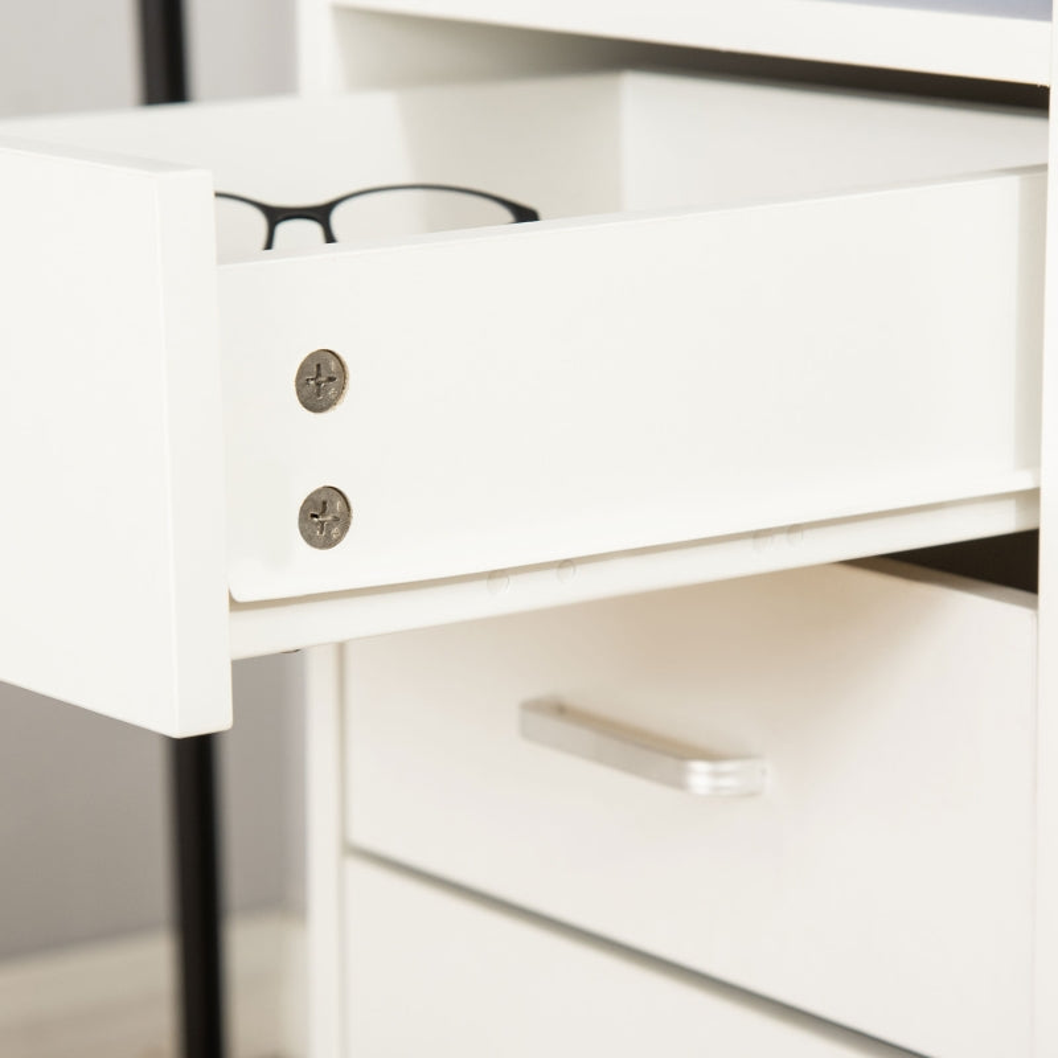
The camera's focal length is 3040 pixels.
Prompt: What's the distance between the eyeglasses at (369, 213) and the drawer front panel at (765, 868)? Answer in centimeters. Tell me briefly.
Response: 27.8 centimetres

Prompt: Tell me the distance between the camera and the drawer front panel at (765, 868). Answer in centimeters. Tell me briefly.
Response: I'd say 103.3 centimetres.

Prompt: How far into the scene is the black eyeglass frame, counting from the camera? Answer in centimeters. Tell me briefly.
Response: It's about 105.0 centimetres away.

